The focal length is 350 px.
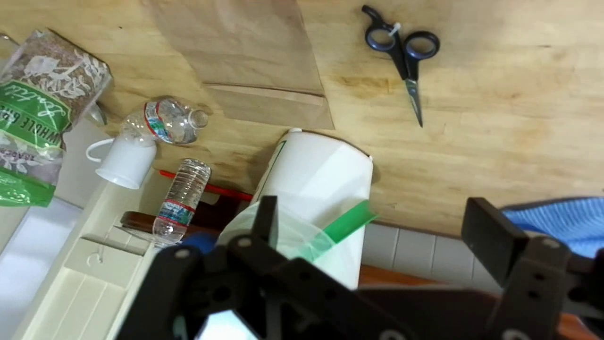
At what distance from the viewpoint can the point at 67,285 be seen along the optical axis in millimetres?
970

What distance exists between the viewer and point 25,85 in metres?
0.401

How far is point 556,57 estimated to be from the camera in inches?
10.72

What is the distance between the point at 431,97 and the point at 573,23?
0.425ft

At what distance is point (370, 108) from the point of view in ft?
1.319

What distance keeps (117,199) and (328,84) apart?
914 millimetres

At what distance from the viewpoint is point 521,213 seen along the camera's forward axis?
0.521m

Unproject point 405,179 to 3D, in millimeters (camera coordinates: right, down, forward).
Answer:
(160, 12, 545)

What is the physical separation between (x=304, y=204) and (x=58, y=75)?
1.125 ft

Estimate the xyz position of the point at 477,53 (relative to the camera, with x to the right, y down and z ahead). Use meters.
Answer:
(0.146, -0.099, 0.291)

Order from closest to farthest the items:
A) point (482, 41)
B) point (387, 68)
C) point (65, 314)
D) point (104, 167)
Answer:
point (482, 41)
point (387, 68)
point (104, 167)
point (65, 314)

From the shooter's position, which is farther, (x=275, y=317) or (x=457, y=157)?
(x=457, y=157)

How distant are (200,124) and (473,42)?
1.237 feet

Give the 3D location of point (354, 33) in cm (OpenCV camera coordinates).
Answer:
(4.5, -12.3, 30.8)

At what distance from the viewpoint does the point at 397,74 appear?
339 millimetres

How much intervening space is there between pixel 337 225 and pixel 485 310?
1.030 ft

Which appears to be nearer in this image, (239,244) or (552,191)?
(239,244)

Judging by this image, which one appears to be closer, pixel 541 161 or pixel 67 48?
pixel 541 161

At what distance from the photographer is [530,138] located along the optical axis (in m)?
0.372

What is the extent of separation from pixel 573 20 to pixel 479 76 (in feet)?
0.259

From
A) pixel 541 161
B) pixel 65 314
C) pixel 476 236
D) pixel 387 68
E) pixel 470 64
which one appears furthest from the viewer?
pixel 65 314

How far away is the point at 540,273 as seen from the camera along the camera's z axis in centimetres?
9.2

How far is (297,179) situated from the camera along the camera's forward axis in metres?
0.437
